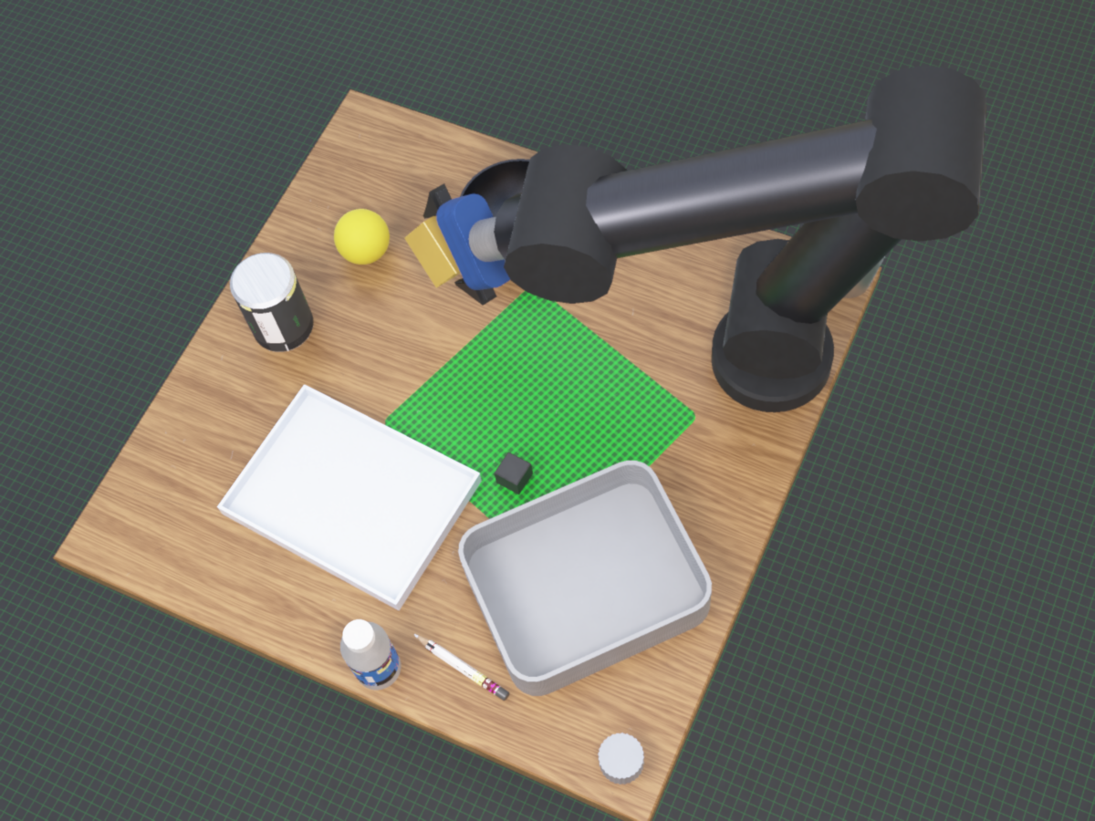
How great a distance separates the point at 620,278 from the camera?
67.98 inches

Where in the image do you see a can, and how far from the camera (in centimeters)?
[272,302], 161.8 centimeters

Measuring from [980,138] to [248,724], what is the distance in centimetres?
168.5

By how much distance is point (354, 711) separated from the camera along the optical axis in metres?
2.46

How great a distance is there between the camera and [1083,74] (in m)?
2.94

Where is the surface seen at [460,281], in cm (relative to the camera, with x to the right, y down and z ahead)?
(-9.6, -14.2, 158.0)

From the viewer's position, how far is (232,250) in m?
2.90

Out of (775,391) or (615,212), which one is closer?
(615,212)

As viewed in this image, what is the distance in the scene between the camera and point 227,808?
2398mm

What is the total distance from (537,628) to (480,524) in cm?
12.7

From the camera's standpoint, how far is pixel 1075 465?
2.56 m

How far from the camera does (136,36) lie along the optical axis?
10.394ft

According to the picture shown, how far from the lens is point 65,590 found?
2.59 m

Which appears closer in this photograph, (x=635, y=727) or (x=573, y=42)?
(x=635, y=727)

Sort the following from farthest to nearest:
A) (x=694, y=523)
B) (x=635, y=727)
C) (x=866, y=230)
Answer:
(x=694, y=523) → (x=635, y=727) → (x=866, y=230)

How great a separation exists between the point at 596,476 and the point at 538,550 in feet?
0.34

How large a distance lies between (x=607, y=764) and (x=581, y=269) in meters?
0.50

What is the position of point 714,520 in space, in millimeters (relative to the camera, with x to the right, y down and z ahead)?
(184, 121, 1580)
